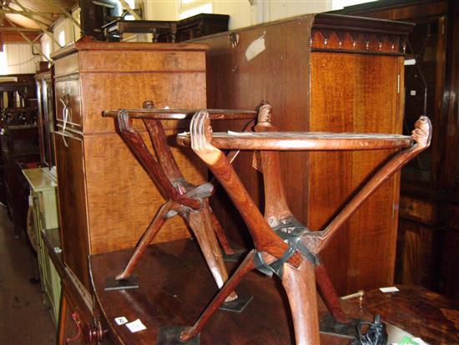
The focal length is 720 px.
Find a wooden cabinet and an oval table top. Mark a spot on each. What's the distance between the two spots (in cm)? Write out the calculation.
Wooden cabinet: pixel (103, 154), depth ≈ 249.9 cm
Oval table top: pixel (304, 141), depth ≈ 152.1 cm
Difference across the image ≈ 59.1 cm
Depth difference = 249.9 − 152.1 = 97.8 cm
Total distance = √(difference across the image² + depth difference²) = √(59.1² + 97.8²) = 114.3 cm
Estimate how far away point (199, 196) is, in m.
2.14
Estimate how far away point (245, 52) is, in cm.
246.1
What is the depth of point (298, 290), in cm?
167.9
